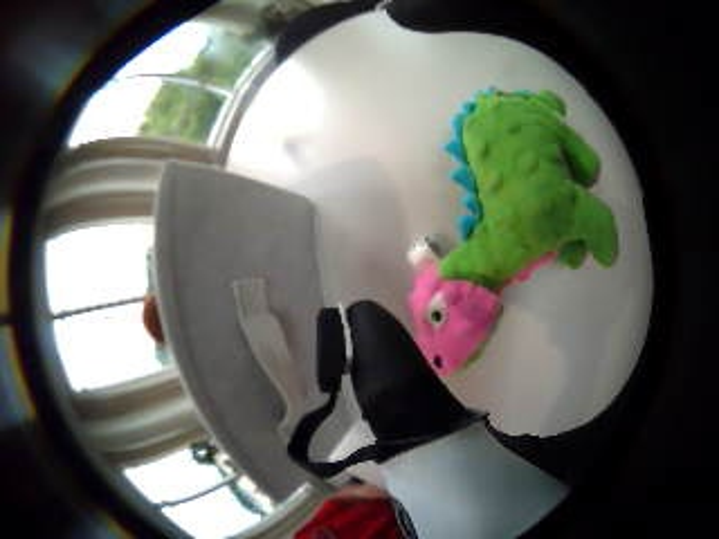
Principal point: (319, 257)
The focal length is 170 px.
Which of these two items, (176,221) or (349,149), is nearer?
(176,221)

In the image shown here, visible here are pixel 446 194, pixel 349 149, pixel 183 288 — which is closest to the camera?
pixel 183 288

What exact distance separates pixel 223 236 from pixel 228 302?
4.6cm

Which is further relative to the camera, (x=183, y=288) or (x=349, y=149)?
(x=349, y=149)

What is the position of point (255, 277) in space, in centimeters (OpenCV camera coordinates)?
(-5.0, 1.5, 13.1)

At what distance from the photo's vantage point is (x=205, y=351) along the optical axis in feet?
0.292

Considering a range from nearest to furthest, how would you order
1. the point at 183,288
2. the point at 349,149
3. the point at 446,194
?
1. the point at 183,288
2. the point at 446,194
3. the point at 349,149

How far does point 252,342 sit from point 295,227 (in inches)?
4.55

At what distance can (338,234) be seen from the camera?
0.189 meters

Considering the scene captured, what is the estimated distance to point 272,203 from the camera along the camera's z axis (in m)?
0.157

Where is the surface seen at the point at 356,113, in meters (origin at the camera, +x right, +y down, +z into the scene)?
(0.043, -0.171, 0.165)

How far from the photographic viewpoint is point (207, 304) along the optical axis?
0.322 ft

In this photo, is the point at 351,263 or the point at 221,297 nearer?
the point at 221,297

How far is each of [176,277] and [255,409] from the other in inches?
4.41

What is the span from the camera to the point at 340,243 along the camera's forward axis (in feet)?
0.616

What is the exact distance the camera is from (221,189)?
116mm

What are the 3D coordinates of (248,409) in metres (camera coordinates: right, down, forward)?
(-0.053, 0.114, 0.097)

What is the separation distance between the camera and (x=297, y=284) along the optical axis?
6.60 inches

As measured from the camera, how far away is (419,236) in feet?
0.455

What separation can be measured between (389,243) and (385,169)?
0.240 ft

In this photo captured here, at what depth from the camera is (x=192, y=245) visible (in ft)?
0.314

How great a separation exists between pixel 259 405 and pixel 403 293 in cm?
15.5

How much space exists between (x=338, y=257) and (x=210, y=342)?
0.144 meters
